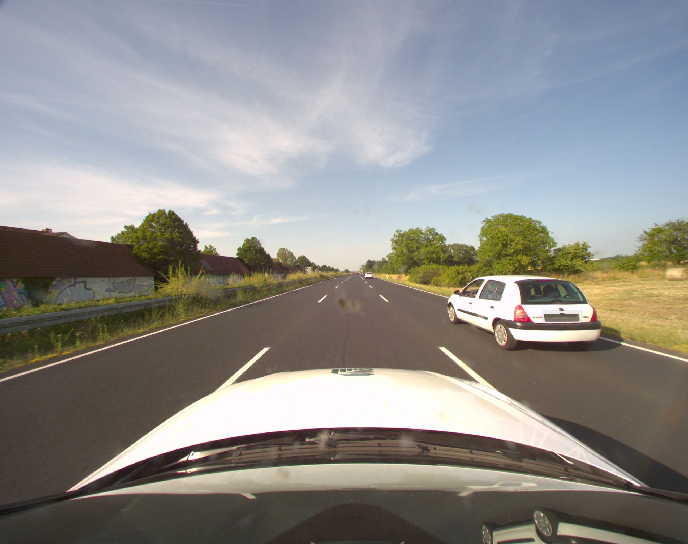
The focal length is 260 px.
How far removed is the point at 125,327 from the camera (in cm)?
776

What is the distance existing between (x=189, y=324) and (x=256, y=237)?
6274cm

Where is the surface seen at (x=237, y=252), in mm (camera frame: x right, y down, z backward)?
(-27247, -4356, -62752)

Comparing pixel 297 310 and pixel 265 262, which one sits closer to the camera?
pixel 297 310

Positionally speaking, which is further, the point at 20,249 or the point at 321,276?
the point at 321,276

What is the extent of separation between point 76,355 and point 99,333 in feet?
7.62

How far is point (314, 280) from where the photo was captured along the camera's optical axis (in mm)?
38992

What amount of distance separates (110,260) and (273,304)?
28.9 m

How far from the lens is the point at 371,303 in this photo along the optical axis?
1228 cm

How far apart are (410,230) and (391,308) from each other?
35.0 meters

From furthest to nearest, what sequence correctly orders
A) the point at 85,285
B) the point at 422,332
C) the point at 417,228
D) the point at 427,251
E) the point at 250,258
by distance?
the point at 250,258 > the point at 417,228 > the point at 427,251 > the point at 85,285 > the point at 422,332

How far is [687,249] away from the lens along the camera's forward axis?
45.3 m

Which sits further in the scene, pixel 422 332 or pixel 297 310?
pixel 297 310

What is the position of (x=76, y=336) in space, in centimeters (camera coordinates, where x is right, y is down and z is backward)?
(-685, 162, -647)

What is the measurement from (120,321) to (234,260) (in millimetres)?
57283

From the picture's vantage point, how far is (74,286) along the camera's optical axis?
80.2 feet

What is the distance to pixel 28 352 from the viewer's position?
17.2 feet

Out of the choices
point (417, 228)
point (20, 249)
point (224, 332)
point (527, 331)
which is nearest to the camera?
point (527, 331)

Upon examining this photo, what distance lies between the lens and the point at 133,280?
30791 millimetres

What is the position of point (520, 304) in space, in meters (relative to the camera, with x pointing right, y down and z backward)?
(2.98, 0.58, -4.46)

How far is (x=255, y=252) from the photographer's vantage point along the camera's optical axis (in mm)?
63701

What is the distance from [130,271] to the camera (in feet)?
100

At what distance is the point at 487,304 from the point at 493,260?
2755 centimetres
